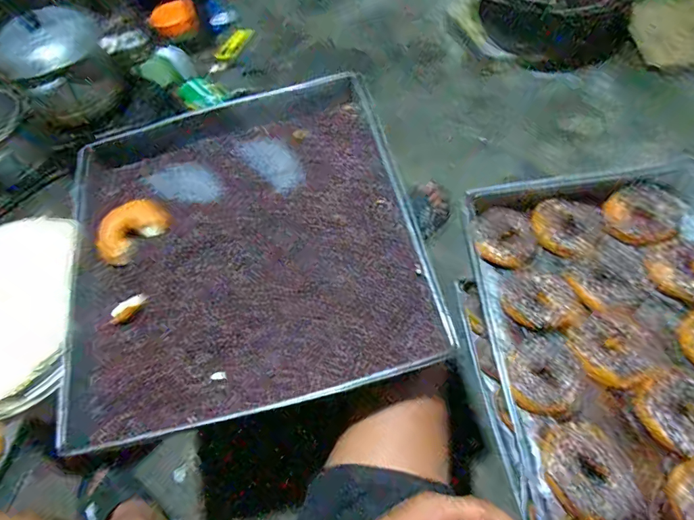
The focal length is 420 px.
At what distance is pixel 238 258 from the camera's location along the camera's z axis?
0.591 meters

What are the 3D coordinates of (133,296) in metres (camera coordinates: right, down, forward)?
(-0.293, 0.050, 0.573)

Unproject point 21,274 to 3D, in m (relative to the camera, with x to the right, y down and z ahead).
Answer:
(-0.571, 0.025, 0.730)

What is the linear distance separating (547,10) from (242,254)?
45.26 inches

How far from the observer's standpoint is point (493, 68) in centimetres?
121.3

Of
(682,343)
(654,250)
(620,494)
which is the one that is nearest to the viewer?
(620,494)

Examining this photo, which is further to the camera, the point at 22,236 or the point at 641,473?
the point at 22,236

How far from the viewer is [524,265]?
2.051ft

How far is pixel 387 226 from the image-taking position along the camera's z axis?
0.584 m

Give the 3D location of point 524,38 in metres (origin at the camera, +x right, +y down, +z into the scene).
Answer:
(0.491, -0.616, 1.189)

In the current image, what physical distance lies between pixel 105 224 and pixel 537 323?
636 mm

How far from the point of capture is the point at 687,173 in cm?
65.4

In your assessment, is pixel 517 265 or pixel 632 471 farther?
pixel 517 265

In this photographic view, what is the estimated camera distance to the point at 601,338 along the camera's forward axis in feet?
1.854

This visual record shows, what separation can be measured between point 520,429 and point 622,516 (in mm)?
128

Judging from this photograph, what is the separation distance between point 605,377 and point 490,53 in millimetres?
989

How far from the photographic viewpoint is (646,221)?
0.652 meters

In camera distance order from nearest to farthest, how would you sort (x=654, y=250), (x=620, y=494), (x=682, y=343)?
(x=620, y=494), (x=682, y=343), (x=654, y=250)

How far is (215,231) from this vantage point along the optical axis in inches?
23.78

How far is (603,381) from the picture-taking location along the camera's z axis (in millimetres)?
538

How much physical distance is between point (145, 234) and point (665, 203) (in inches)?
30.63

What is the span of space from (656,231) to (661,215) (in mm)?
26

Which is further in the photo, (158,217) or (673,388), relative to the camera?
(158,217)
